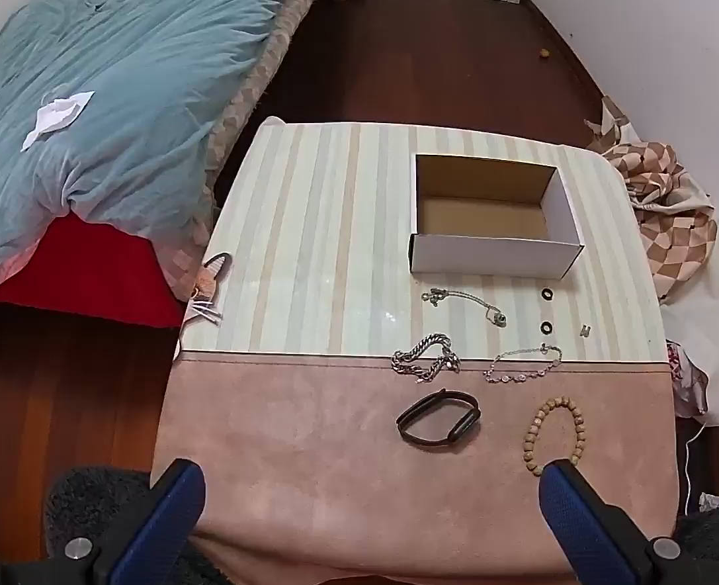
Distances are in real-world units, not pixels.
direct distance point (163, 432)–point (157, 417):
55.1 cm.
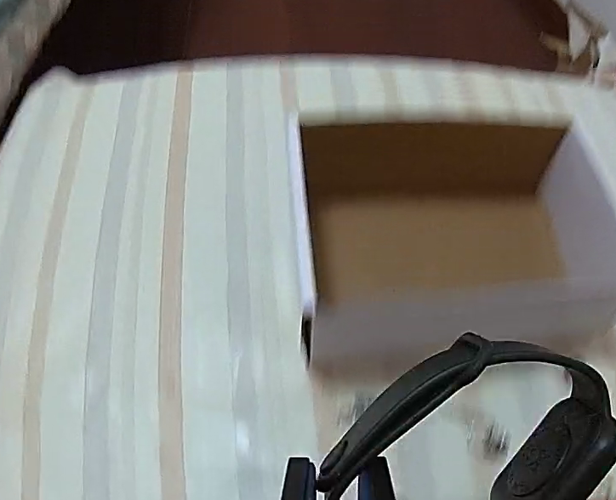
direct distance point (225, 170)–point (525, 399):
24.5 cm.
